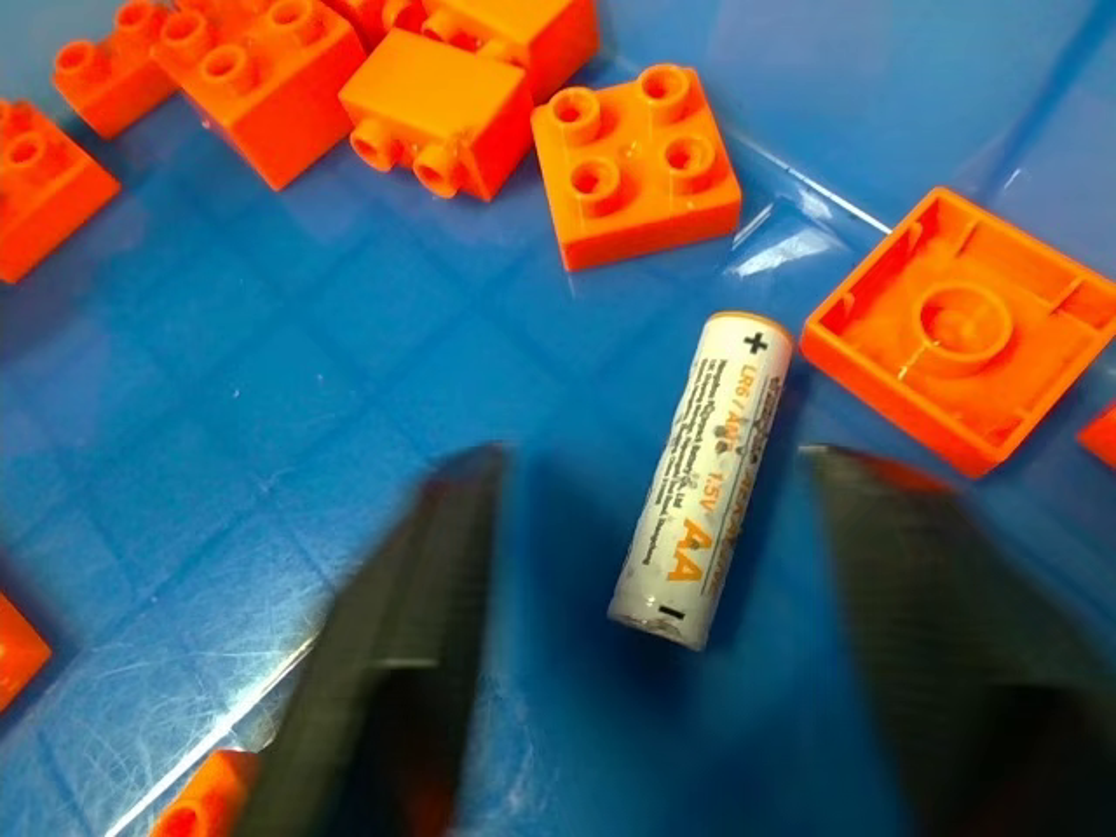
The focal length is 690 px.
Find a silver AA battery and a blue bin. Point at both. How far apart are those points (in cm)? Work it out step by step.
Silver AA battery: pixel (710, 476), depth ≈ 10.0 cm
Blue bin: pixel (262, 401), depth ≈ 12.8 cm
Offset in the image plane ≈ 7.8 cm
Depth offset = 12.8 - 10.0 = 2.8 cm
Straight-line distance = √(offset in the image plane² + depth offset²) = √(7.8² + 2.8²) = 8.3 cm
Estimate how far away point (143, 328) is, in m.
0.139
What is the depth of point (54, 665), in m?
0.115
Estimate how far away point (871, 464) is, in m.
0.092
